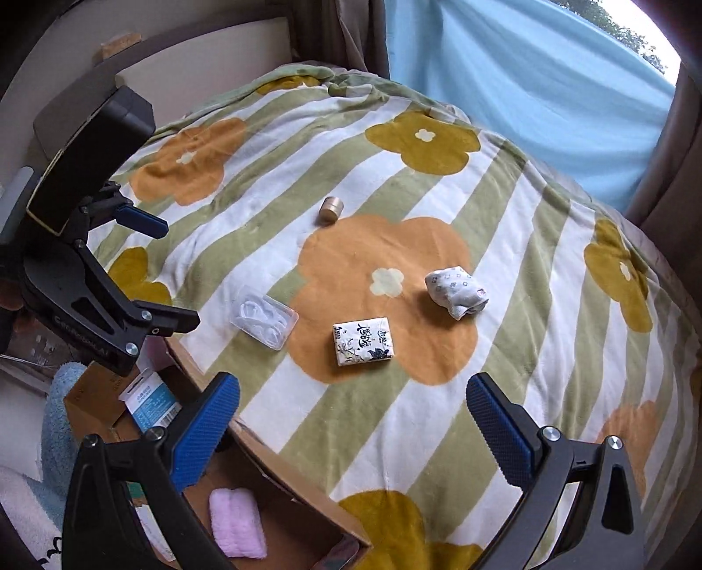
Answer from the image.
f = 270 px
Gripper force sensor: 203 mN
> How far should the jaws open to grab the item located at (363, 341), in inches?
2.5 in
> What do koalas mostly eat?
Eucalyptus leaves.
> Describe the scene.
A bed is covered with a striped, flower-patterned spread, and a few small items lie on it. An open cardboard box holding more things sits beside the bed. Light blue fabric hangs over the window behind, and black gripper parts with blue pads are in view.
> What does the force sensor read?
The gripper force sensor reads 203 mN.
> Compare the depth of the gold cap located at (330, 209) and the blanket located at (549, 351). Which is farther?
The gold cap
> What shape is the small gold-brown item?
It is a short cylinder.
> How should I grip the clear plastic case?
Gently, by its edges.
